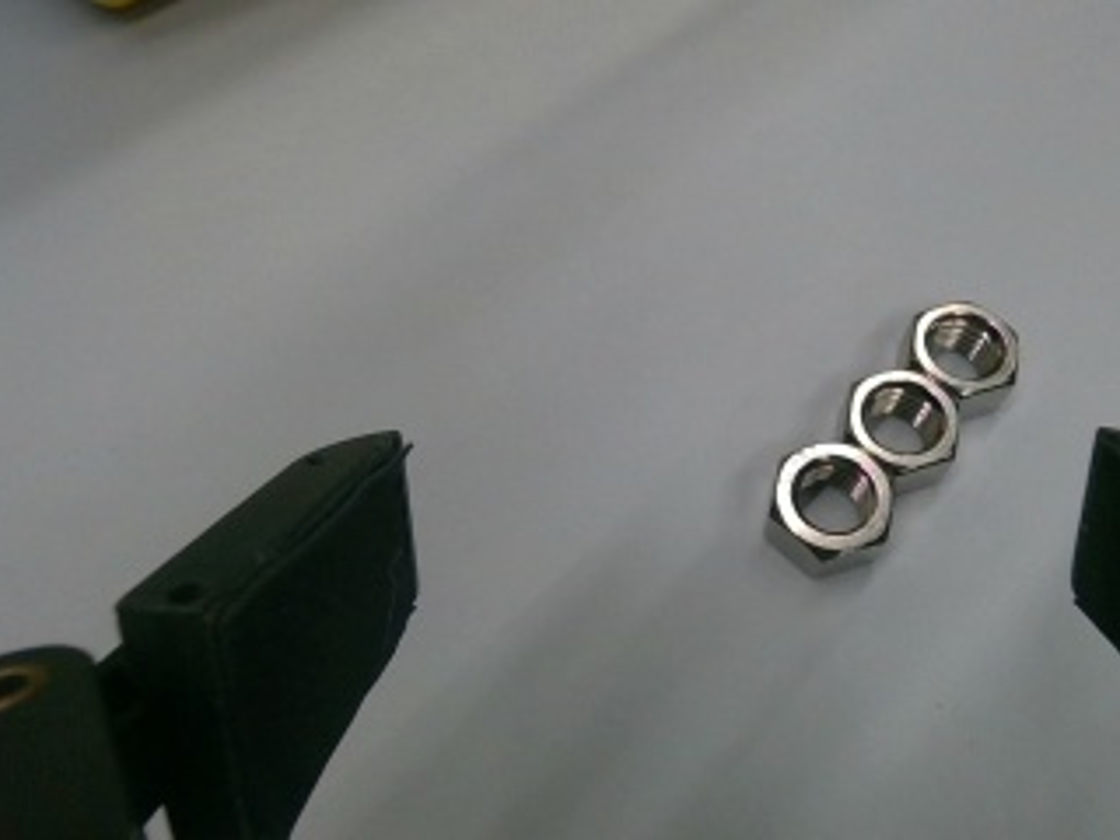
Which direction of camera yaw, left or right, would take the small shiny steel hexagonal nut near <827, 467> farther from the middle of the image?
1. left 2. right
1
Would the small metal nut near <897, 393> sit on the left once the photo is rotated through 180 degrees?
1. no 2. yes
2
